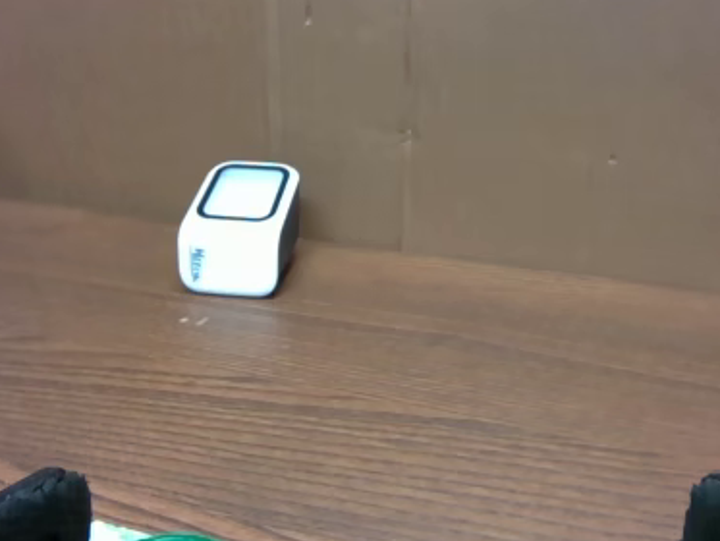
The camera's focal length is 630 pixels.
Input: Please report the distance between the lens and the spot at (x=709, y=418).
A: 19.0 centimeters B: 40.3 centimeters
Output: B
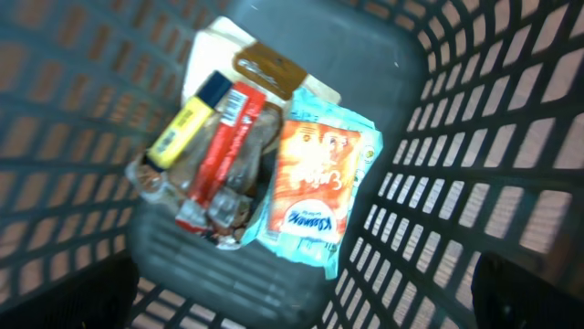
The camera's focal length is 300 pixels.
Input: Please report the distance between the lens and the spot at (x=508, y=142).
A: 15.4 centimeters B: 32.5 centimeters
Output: A
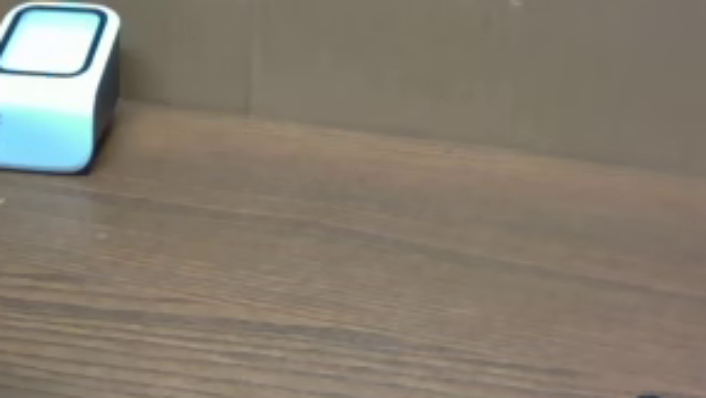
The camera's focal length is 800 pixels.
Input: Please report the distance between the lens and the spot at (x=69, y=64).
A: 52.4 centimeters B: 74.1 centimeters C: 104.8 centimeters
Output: A
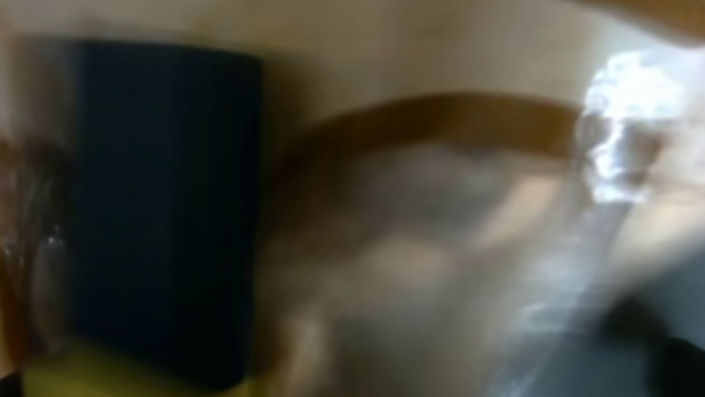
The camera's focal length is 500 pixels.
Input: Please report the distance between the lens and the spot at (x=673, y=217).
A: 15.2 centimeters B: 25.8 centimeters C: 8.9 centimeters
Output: C
